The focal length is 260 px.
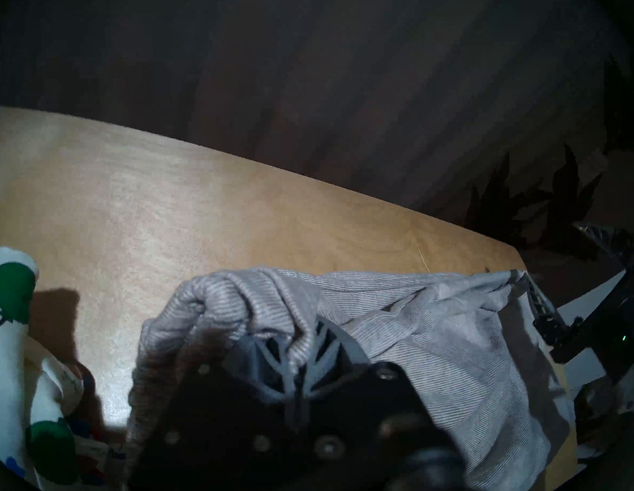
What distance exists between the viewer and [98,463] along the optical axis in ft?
0.233

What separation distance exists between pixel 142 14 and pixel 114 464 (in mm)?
753

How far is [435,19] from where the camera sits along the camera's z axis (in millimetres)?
534

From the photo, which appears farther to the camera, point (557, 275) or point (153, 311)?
point (557, 275)

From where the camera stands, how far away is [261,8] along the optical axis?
0.481m

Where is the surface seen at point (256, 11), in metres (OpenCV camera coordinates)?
(-0.127, -0.508, 0.485)

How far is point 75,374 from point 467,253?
0.447m

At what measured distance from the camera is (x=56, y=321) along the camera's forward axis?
112mm

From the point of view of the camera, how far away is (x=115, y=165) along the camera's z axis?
0.176m

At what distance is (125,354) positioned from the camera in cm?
12.4

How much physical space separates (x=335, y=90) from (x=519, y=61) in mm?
572

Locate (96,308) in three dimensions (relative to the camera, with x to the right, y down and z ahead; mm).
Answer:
(-124, 36, 127)

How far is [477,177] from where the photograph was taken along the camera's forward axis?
106.7cm

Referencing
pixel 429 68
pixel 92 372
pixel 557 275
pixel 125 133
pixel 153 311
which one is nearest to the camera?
pixel 92 372

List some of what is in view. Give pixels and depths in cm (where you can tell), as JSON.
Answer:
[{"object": "cream printed shorts", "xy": [2, 333]}, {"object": "grey shorts", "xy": [446, 333], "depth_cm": 23.9}]

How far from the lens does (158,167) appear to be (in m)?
0.195

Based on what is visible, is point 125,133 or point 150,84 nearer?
point 125,133

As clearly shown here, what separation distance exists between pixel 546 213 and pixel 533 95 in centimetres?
41.9
